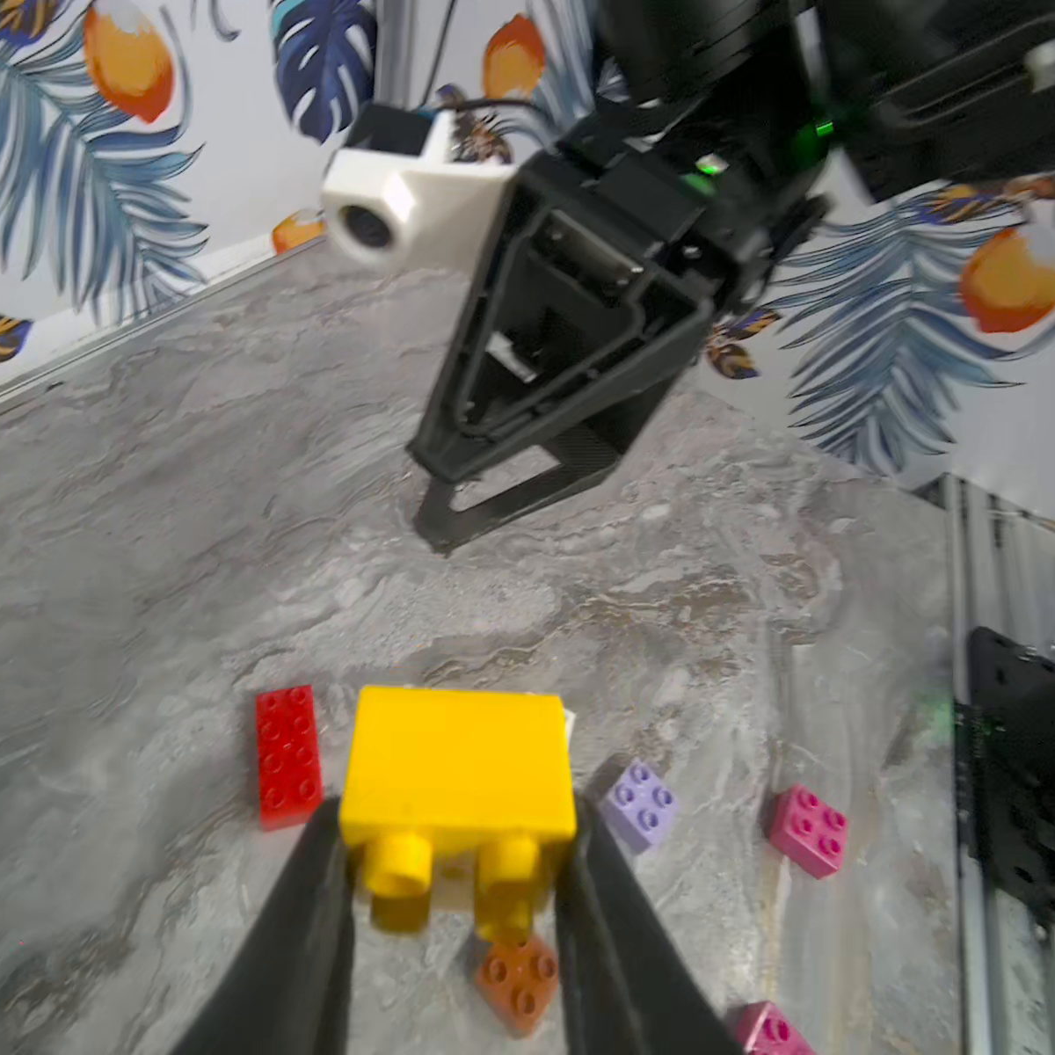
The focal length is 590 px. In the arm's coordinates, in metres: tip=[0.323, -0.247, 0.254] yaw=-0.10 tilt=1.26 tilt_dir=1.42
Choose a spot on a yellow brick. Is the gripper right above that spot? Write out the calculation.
Yellow brick: at (456, 776)
Going straight down, the gripper lands at: (461, 833)
Error right in the picture ≈ -0.003 m
Error up in the picture ≈ 0.002 m
Picture right, in the arm's axes = (cos(yaw), sin(yaw)) = (cos(-0.10), sin(-0.10)) = (0.995, -0.100)
Picture up, in the arm's axes = (-sin(yaw), cos(yaw)) = (0.100, 0.995)
Move = error right · picture right + error up · picture up = -0.003 · (0.995, -0.100) + 0.002 · (0.100, 0.995) = (-0.003, 0.002) m
Target = tip + move = (0.323, -0.247) + (-0.003, 0.002) = (0.320, -0.245) m
Length of the move = √((-0.003)² + 0.002²) = 0.004 m
Lined up (within 0.02 m)? 0.004 < 0.02, so yes
